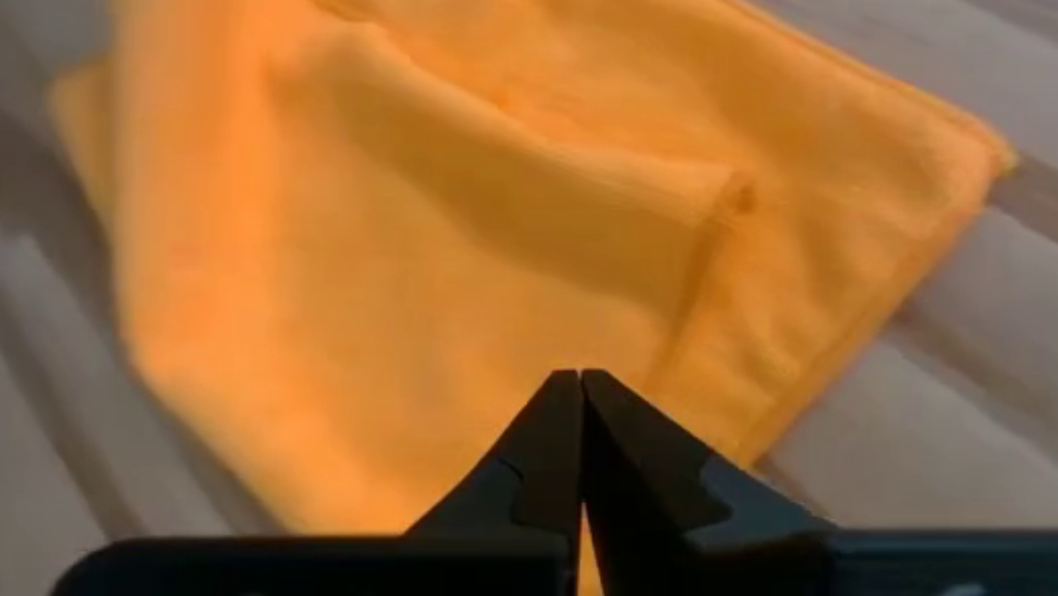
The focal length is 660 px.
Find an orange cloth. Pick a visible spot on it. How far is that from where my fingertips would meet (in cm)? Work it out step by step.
Where the fingertips would meet: at (586, 395), depth ≈ 10.9 cm
Orange cloth: at (473, 161), depth ≈ 21.3 cm
Forward = object depth − fingertip depth = 21.3 − 10.9 = 10.4 cm
Right of the fingertips ≈ -2.7 cm
Down from the fingertips ≈ -5.8 cm
Distance = √(forward² + right² + down²) = √(10.4² + (-2.7)² + (-5.8)²) = 12.2 cm
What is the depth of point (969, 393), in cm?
15.8
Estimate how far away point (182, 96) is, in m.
0.244
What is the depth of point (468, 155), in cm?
21.3
